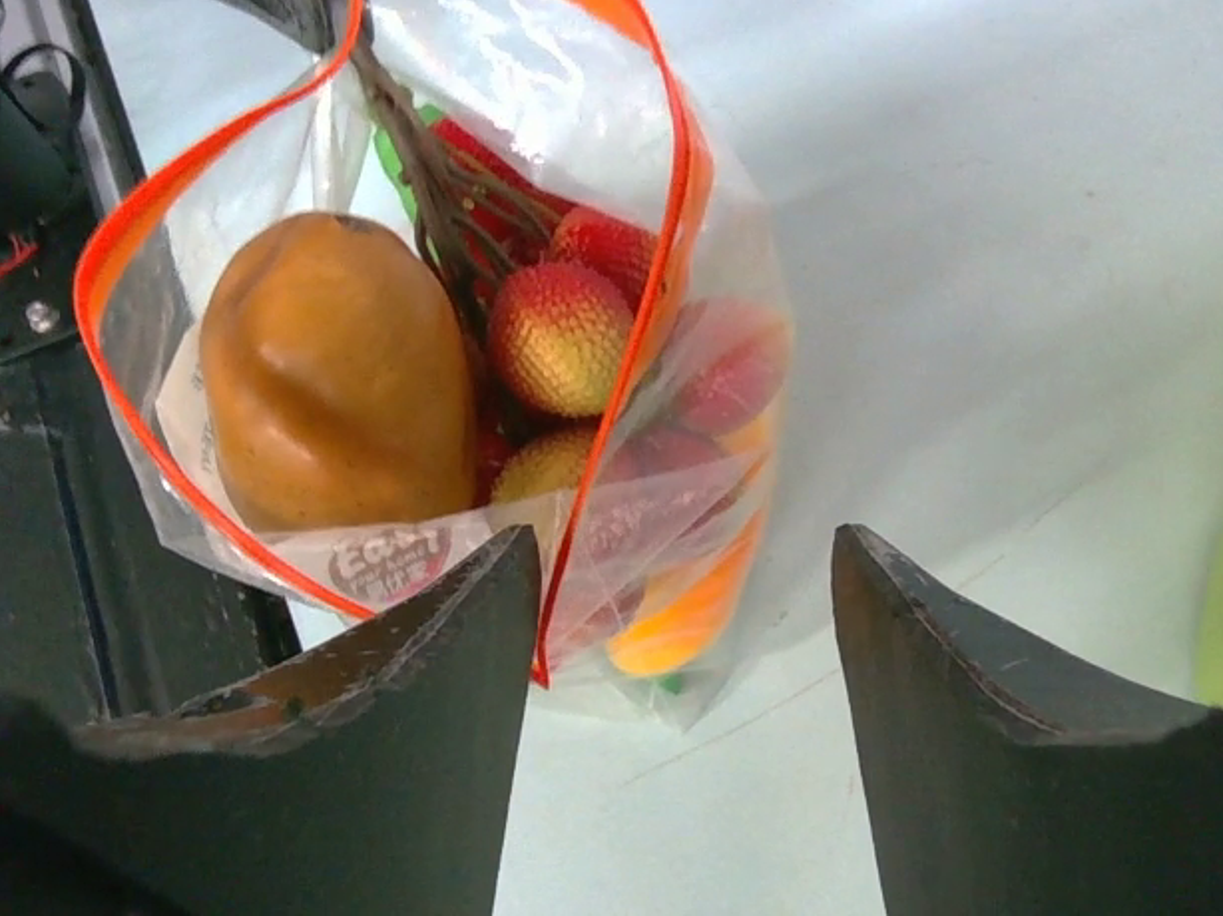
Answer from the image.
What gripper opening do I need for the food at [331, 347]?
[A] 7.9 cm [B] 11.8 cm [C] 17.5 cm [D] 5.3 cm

D

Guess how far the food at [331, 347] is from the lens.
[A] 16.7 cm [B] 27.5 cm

A

